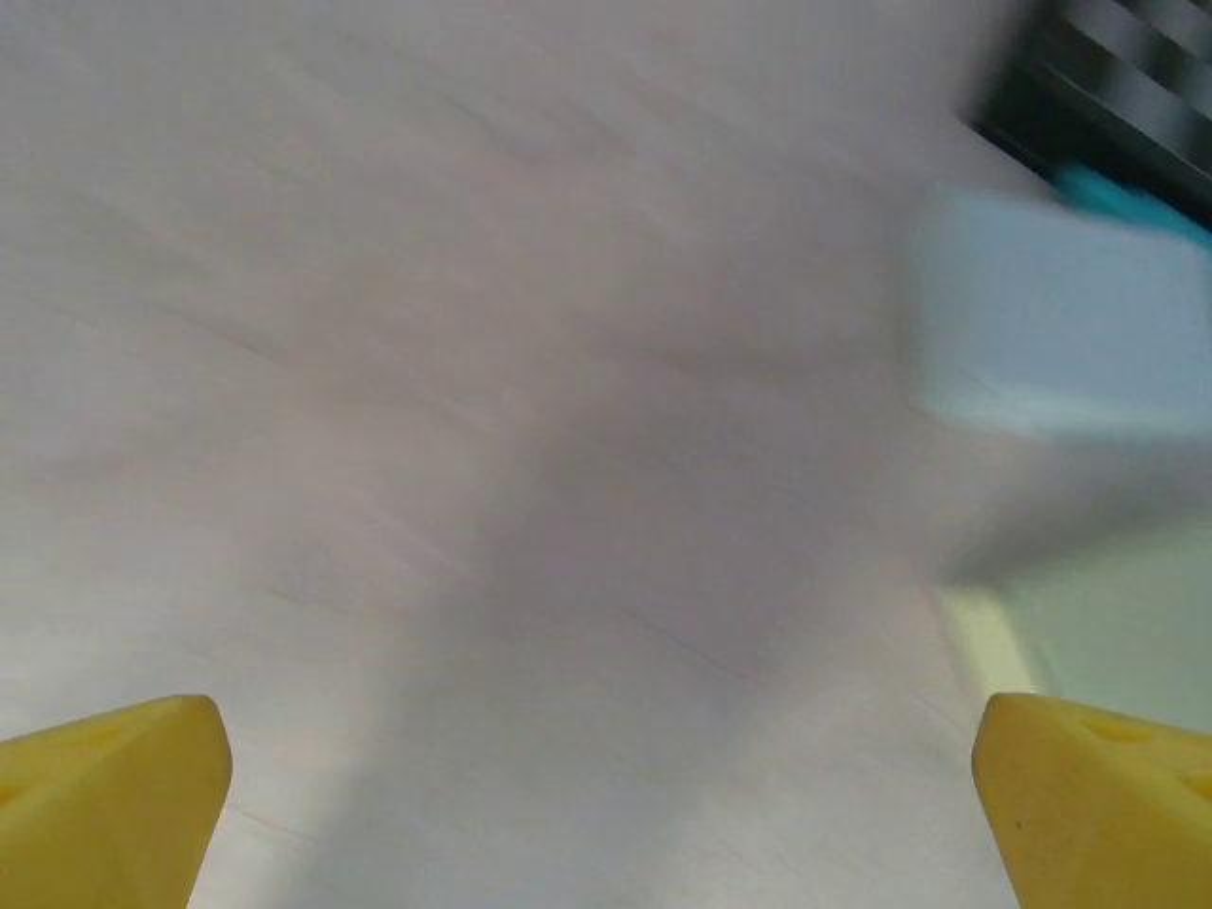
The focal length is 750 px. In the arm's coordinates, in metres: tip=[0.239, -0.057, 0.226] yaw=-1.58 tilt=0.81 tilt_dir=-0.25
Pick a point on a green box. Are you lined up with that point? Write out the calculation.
Green box: pixel (1118, 627)
Spot straight below the gripper: (465, 720)
Offset right in the picture ≈ 0.314 m
Offset up in the picture ≈ 0.038 m
Picture right, in the arm's axes = (cos(yaw), sin(yaw)) = (cos(-1.58), sin(-1.58)) = (-0.009, -1.000)
Picture up, in the arm's axes = (-sin(yaw), cos(yaw)) = (1.000, -0.009)
Move = offset right × picture right + offset up × picture up = 0.314 × (-0.009, -1.000) + 0.038 × (1.000, -0.009) = (0.035, -0.314) m
Goal = tip + move = (0.239, -0.057) + (0.035, -0.314) = (0.274, -0.371) m
Length of the move = √(0.035² + (-0.314)²) = 0.316 m
Lined up (within 0.02 m)? 0.316 ≥ 0.02, so no
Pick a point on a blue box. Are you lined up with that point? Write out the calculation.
Blue box: pixel (1061, 322)
Spot straight below the gripper: (465, 720)
Offset right in the picture ≈ 0.268 m
Offset up in the picture ≈ 0.175 m
Picture right, in the arm's axes = (cos(yaw), sin(yaw)) = (cos(-1.58), sin(-1.58)) = (-0.009, -1.000)
Picture up, in the arm's axes = (-sin(yaw), cos(yaw)) = (1.000, -0.009)
Move = offset right × picture right + offset up × picture up = 0.268 × (-0.009, -1.000) + 0.175 × (1.000, -0.009) = (0.173, -0.270) m
Goal = tip + move = (0.239, -0.057) + (0.173, -0.270) = (0.412, -0.327) m
Length of the move = √(0.173² + (-0.270)²) = 0.321 m
Lined up (within 0.02 m)? 0.321 ≥ 0.02, so no
